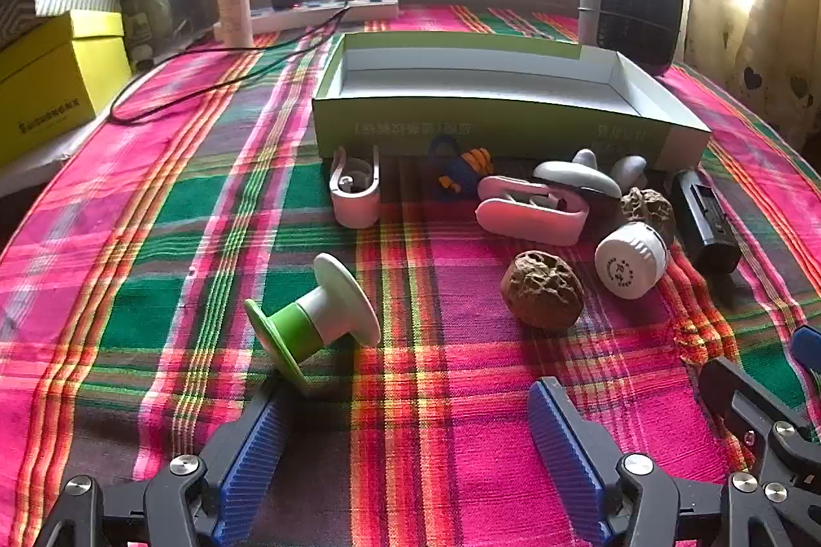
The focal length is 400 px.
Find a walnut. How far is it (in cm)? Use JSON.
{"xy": [542, 289], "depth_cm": 12.3}
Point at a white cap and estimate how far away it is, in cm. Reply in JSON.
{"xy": [632, 254], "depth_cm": 13.3}
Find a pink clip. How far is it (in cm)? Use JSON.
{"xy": [514, 207], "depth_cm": 15.9}
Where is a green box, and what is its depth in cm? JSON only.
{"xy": [452, 72], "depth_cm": 29.3}
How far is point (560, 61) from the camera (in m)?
0.289
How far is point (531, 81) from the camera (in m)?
0.288
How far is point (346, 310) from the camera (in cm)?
11.5
